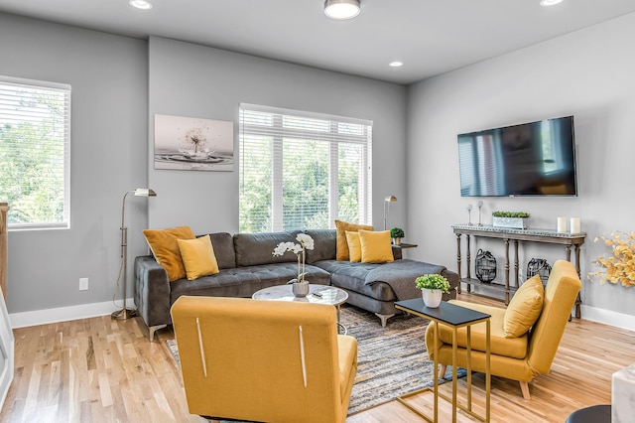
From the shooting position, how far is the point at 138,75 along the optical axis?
168 inches

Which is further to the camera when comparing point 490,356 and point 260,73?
point 260,73

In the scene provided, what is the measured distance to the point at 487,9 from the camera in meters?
3.58

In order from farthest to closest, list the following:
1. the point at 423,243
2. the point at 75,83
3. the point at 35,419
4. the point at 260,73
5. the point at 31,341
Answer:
the point at 423,243 → the point at 260,73 → the point at 75,83 → the point at 31,341 → the point at 35,419

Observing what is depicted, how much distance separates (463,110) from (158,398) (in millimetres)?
4786

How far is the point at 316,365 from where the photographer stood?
1652 mm

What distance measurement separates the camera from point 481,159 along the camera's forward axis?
4.88 meters

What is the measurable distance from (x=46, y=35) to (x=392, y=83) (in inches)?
172

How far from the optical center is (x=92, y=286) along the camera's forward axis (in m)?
4.07

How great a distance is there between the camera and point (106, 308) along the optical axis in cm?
414

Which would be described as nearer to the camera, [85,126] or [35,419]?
[35,419]

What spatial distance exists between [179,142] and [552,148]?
3994 mm

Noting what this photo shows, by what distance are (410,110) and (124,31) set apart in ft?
13.1

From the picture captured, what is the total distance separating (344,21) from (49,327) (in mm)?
4079

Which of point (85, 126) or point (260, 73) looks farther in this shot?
point (260, 73)

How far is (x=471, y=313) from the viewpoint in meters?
2.19

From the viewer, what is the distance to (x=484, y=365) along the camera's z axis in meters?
2.41

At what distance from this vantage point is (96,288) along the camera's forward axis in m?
4.10

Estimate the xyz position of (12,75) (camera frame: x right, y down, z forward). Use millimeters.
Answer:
(-2869, -1274, 3695)

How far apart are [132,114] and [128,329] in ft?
7.31

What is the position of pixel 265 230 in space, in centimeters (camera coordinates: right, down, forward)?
(-66, 24, 494)

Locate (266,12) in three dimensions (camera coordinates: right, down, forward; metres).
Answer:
(-0.47, -1.84, 3.63)

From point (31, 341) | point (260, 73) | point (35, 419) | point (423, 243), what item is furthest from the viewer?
point (423, 243)
